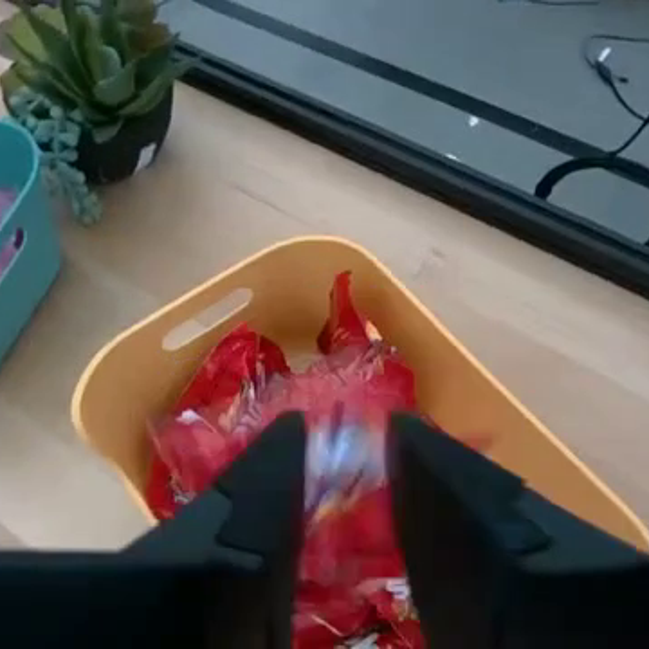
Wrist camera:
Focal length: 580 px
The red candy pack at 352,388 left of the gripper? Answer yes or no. no
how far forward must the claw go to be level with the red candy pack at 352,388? Approximately 129 millimetres.
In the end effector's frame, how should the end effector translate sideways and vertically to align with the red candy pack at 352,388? Right by 13 millimetres, down by 56 millimetres.
